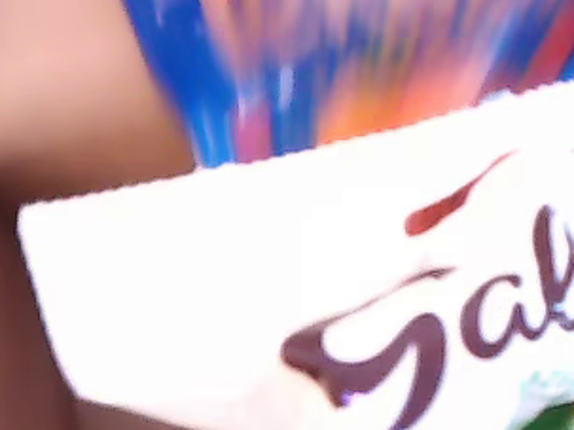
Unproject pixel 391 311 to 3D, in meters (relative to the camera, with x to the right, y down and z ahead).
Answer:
(0.010, 0.009, 0.083)

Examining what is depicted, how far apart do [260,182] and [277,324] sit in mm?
15

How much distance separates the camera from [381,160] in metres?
0.089

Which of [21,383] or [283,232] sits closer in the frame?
[283,232]

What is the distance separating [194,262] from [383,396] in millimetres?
23

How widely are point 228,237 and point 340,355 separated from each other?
0.64 inches

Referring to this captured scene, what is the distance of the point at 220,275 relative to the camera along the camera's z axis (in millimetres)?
85

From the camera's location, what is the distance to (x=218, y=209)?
0.286 feet

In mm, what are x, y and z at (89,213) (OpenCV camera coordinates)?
(-19, 0, 88)

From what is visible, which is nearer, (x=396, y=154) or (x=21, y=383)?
(x=396, y=154)

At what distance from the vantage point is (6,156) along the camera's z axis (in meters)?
0.178

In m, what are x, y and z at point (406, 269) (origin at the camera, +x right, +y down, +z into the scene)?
(0.012, 0.006, 0.085)

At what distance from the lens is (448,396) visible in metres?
0.082

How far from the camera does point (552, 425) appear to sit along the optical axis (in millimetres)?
98

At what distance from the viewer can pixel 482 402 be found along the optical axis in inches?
3.30

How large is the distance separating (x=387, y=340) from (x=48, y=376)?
0.127 meters

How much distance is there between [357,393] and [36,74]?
0.342ft

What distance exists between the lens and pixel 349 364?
0.081m

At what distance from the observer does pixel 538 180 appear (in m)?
0.088
